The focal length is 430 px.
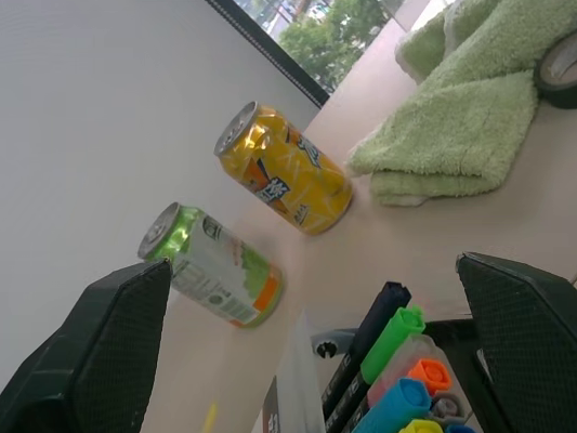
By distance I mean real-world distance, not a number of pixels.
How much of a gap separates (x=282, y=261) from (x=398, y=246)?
12.8 centimetres

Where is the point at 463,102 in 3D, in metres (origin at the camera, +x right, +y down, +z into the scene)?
(0.102, -0.066, 0.253)

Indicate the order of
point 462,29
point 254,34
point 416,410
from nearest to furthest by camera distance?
point 416,410 → point 462,29 → point 254,34

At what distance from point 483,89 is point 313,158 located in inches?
4.83

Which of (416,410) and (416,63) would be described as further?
(416,63)

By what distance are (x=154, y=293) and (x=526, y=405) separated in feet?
0.243

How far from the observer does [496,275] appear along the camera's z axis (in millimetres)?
86

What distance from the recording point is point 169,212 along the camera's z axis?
1.051 feet

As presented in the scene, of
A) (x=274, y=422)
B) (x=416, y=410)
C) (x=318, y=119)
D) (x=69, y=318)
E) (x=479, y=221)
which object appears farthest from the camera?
(x=318, y=119)

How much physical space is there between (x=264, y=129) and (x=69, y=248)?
404mm

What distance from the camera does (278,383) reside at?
178 millimetres

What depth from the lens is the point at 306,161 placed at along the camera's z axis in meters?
0.320

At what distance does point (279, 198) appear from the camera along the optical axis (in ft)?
1.078

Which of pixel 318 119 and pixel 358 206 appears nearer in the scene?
pixel 358 206

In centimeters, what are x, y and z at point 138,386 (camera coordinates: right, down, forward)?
(-2.8, 3.1, 7.7)

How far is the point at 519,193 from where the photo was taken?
231 millimetres

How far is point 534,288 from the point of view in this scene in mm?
73

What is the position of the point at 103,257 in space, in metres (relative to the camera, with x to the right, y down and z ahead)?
(-0.260, 0.057, 0.590)

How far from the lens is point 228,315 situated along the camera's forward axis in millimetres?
331

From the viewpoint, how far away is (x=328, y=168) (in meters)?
0.334

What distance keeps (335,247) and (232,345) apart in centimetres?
12.1

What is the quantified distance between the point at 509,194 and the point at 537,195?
1.6cm
